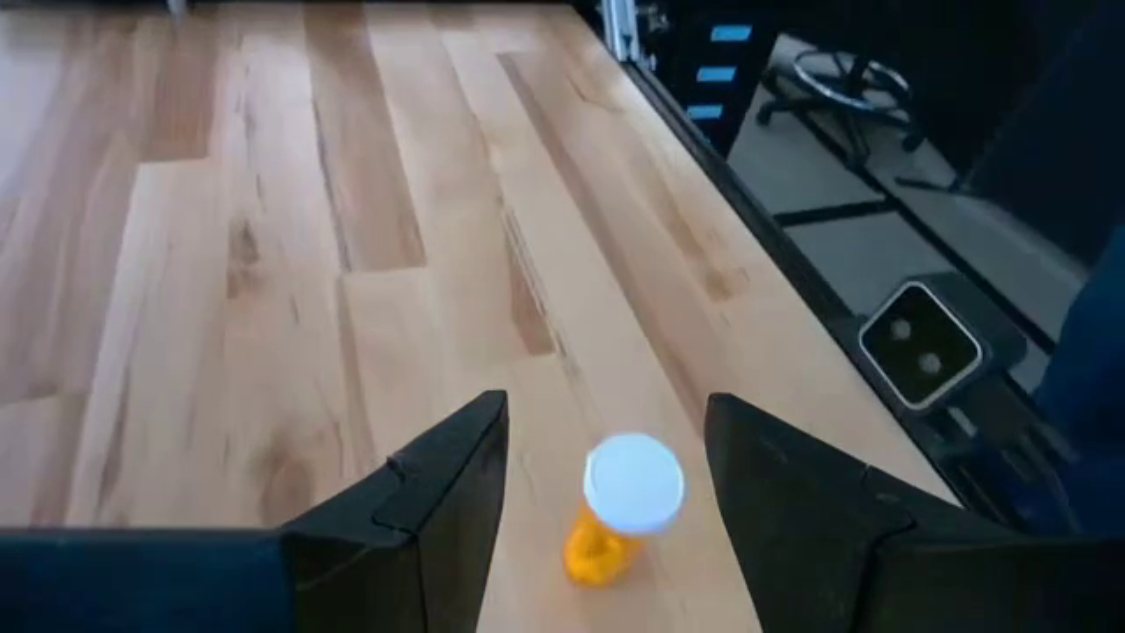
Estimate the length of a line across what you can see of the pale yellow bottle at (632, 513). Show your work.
Actual span: about 2.2 cm
Edges: (587, 502), (668, 523)
Span in pixels = sqrt((668 - 587)^2 + (523 - 502)^2) = 84 px
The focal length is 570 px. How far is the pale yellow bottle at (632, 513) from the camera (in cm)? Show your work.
Distance from the camera = focal length * actual span / span in pixels = 570 * 2.2 / 84 = 14.9 cm
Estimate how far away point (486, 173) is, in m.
0.334
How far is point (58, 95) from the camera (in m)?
0.324
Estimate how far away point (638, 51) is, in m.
0.460
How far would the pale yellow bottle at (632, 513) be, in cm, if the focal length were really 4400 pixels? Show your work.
Distance from the camera = focal length * actual span / span in pixels = 4400 * 2.2 / 84 = 115.2 cm
